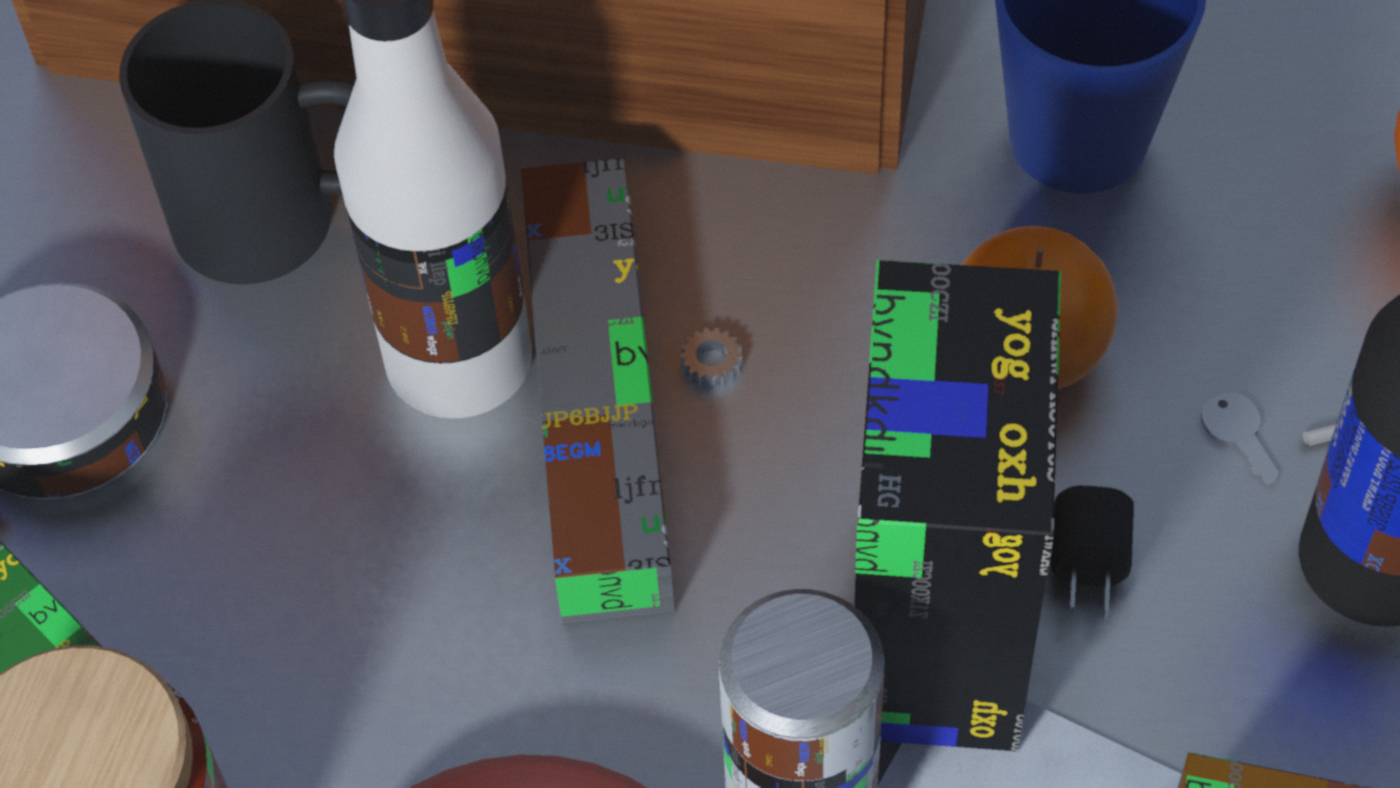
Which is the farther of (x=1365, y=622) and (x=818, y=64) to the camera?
(x=818, y=64)

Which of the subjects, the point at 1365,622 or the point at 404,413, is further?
the point at 404,413

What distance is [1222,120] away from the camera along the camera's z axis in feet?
3.681

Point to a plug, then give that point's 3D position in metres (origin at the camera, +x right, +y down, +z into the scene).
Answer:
(1092,538), at (0.147, 0.054, 0.983)

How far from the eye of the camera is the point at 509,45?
108.3 cm

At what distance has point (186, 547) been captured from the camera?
40.37 inches

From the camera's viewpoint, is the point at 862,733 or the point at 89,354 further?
the point at 89,354

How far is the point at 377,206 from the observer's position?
0.939 m

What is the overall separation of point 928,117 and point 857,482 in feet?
0.605

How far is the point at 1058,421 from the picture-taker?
1.044 m

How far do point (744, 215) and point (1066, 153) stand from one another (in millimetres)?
136

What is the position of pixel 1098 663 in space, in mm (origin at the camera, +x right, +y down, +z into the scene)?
(149, 101, 986)

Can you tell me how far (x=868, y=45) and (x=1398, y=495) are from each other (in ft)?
0.914

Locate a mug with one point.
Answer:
[245, 167]

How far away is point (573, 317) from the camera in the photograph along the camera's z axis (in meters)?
1.031

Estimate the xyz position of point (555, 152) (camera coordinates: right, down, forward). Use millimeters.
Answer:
(-62, -103, 1124)

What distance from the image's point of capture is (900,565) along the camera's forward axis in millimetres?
855

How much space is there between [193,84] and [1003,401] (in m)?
0.399

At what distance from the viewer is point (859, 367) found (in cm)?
106.0
